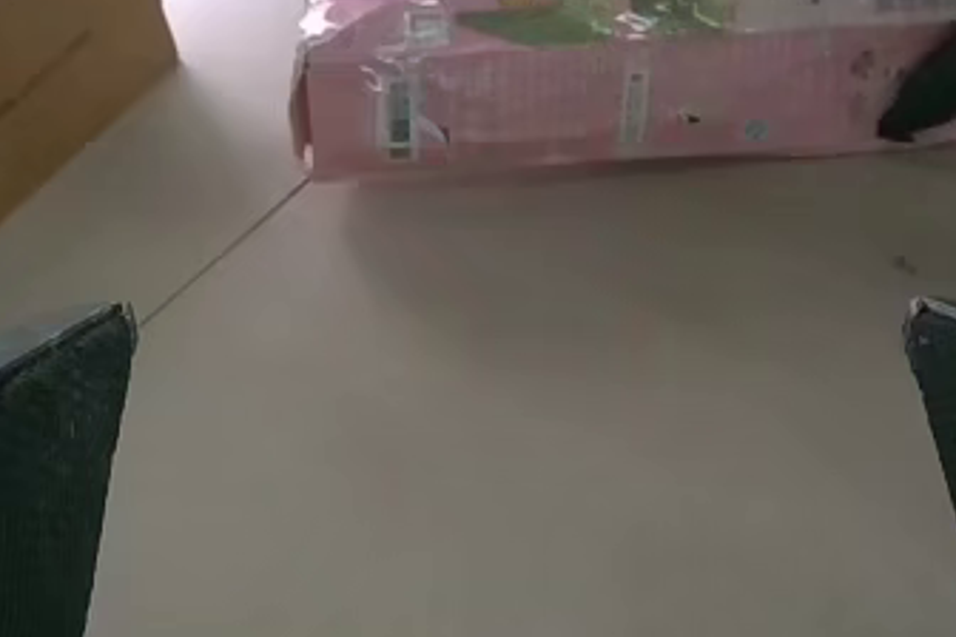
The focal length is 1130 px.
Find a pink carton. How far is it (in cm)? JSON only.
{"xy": [766, 49], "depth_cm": 38.5}
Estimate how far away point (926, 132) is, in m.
0.404
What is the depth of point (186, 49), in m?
0.508
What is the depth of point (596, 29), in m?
0.383
